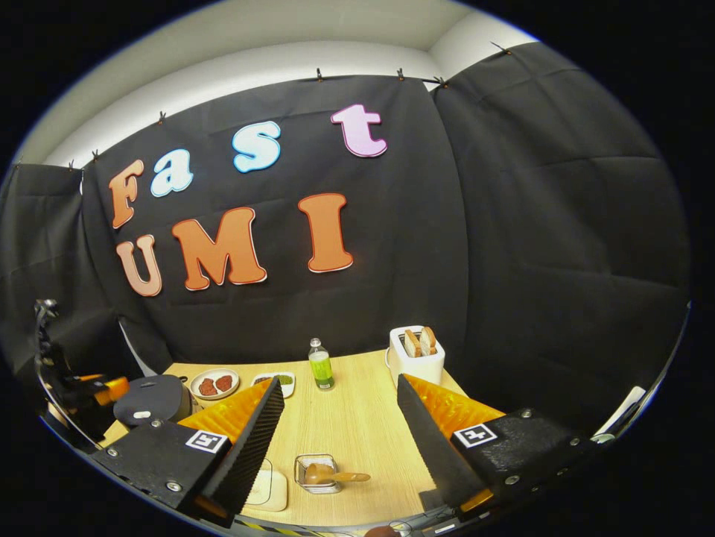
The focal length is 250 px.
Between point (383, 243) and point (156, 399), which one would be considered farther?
point (383, 243)

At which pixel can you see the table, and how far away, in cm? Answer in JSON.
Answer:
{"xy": [355, 425], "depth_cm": 48.4}

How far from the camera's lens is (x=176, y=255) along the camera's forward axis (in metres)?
0.747

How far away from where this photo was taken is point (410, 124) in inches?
30.29

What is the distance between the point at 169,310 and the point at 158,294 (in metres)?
0.097

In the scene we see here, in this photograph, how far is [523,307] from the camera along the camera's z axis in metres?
0.643

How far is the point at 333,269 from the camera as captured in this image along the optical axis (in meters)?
0.848

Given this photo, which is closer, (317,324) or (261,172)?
(261,172)

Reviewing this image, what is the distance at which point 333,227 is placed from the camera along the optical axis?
2.679 ft

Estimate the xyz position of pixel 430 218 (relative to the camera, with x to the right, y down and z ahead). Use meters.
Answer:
(0.280, -0.211, 0.854)

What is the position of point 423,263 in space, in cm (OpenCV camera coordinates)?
(25.3, -2.1, 88.5)

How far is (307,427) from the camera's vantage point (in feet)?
1.585

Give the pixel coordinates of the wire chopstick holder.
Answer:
[316,473]

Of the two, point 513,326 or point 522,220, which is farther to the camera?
point 513,326

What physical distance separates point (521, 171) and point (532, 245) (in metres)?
0.265

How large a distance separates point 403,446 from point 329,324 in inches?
23.11

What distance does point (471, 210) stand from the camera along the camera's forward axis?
2.703 feet

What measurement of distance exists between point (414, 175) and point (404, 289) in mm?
488

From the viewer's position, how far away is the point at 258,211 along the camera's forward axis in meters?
0.763
